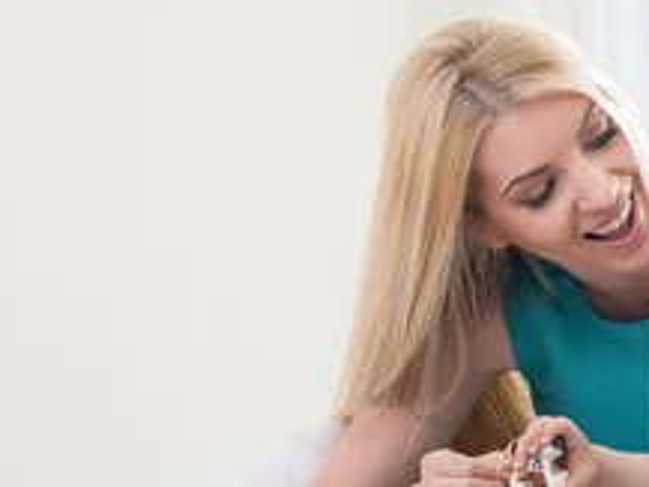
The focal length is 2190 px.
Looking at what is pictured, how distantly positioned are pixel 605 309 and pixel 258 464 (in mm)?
350

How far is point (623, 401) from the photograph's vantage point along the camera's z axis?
1.83 meters

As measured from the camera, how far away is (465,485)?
1533 millimetres

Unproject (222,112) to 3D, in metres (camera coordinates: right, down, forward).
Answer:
(-0.20, -0.26, 4.28)

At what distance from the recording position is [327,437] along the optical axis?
1985mm

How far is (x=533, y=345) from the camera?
6.12ft

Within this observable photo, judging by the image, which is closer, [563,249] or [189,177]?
[563,249]

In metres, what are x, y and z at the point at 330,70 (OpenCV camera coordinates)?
(0.01, -0.33, 4.24)

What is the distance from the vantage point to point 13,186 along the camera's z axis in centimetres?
435

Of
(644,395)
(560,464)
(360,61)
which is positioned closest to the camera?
(560,464)

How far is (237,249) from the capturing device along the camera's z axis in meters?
4.25

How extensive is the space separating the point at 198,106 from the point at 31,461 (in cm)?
77

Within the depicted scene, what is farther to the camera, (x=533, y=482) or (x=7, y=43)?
(x=7, y=43)

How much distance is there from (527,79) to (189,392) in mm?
2553

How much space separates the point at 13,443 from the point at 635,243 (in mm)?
2723

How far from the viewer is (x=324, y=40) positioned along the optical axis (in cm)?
425

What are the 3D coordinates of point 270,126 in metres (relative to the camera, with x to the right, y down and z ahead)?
(-0.10, -0.23, 4.26)

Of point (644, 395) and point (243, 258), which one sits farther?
point (243, 258)

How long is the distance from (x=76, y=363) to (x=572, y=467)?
2824mm

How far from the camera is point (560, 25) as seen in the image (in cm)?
397

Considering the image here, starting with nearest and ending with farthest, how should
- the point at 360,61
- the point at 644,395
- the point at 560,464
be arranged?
the point at 560,464 → the point at 644,395 → the point at 360,61

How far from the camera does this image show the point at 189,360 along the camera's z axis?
4256 mm

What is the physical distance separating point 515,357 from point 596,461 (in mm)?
311
